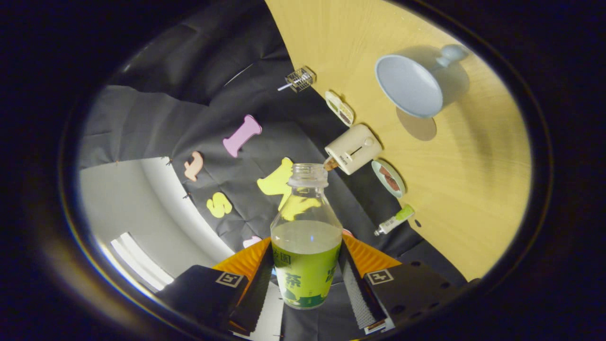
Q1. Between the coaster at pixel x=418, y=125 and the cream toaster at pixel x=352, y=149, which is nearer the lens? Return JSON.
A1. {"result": "coaster"}

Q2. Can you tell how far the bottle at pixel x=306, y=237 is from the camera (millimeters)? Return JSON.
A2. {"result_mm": 101}

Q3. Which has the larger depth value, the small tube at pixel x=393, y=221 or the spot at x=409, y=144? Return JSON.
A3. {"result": "small tube at pixel x=393, y=221"}

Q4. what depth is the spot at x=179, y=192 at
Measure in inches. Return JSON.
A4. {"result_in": 46.0}

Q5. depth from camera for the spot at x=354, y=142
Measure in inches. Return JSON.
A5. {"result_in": 18.4}

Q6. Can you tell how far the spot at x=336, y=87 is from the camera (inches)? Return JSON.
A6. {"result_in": 20.4}

